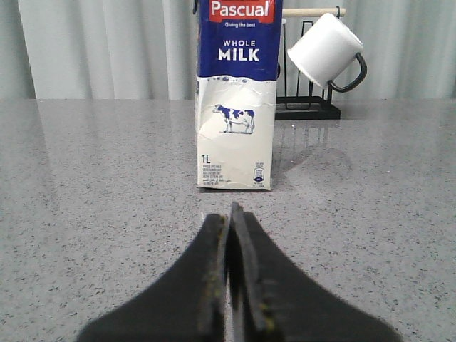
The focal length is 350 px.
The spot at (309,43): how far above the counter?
0.127 m
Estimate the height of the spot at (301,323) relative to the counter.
0.115 m
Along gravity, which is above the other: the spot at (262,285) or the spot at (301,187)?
the spot at (262,285)
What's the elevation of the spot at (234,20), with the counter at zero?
0.162 m
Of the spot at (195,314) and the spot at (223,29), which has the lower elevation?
the spot at (195,314)
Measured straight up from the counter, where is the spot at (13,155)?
0.000 m
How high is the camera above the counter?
0.163 m
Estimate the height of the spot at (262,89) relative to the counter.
0.104 m
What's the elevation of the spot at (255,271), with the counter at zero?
0.110 m
